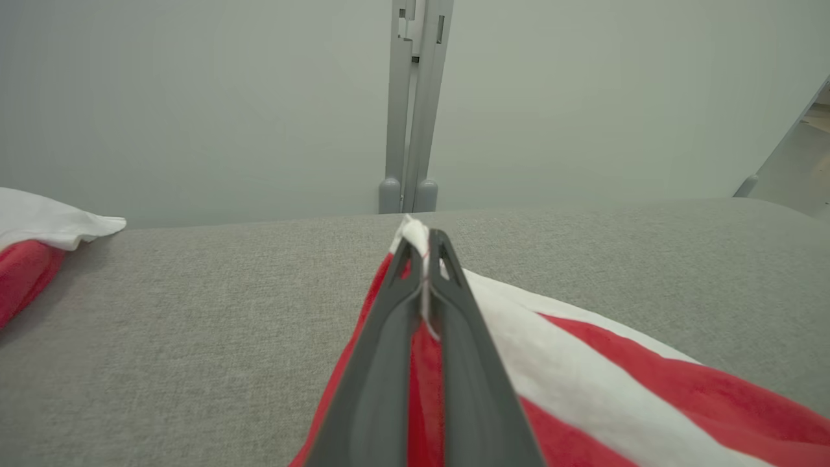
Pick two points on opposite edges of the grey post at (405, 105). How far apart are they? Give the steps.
Actual size ≈ 7.9 cm
Endpoints: (388, 104), (437, 108)
Size in the image = sqrt((437 - 388)^2 + (108 - 104)^2) = 49 px
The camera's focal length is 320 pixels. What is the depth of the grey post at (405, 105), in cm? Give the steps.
Distance from the camera = focal length * actual size / size in the image = 320 * 7.9 / 49 = 51.6 cm
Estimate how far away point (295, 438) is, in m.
0.131
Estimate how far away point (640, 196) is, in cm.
73.3
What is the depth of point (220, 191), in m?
0.519
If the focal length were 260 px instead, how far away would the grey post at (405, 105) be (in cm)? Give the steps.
Distance from the camera = focal length * actual size / size in the image = 260 * 7.9 / 49 = 41.9 cm
